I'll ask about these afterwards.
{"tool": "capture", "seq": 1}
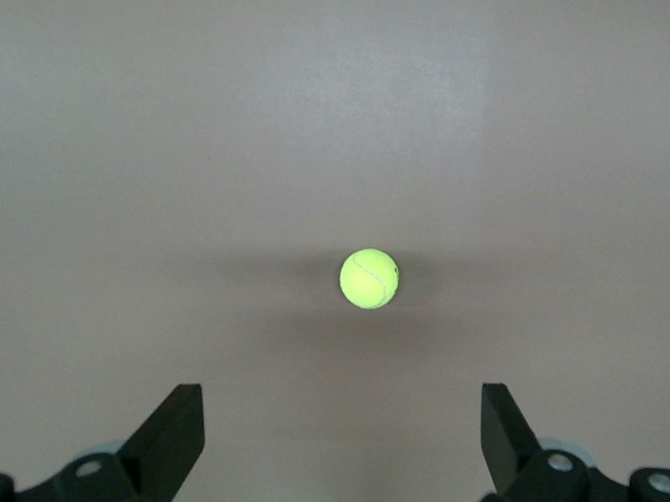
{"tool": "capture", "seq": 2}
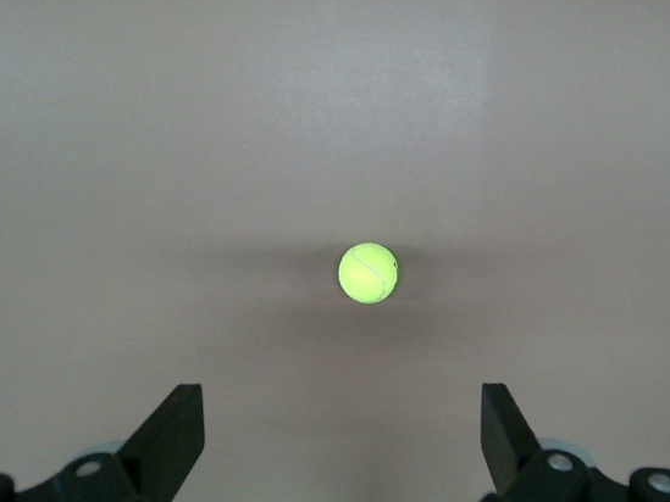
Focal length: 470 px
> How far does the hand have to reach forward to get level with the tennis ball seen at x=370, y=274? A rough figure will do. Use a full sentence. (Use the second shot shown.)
Only counting the approach direction, the tennis ball seen at x=370, y=274 is forward of the fingertip plane by 294 millimeters.
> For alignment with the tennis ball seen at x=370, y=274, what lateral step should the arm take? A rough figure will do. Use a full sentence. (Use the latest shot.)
In the left-right direction, the tennis ball seen at x=370, y=274 is displaced from the claw by 7 millimeters to the right.
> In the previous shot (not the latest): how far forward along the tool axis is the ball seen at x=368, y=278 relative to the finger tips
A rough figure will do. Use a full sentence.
Looking down the gripper's axis, the fingertips are behind the ball seen at x=368, y=278 by 314 millimeters.
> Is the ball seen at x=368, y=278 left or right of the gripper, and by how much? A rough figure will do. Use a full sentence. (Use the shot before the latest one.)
Centering the tool tip on the ball seen at x=368, y=278 calls for a sideways translation of 4 millimeters to the right.
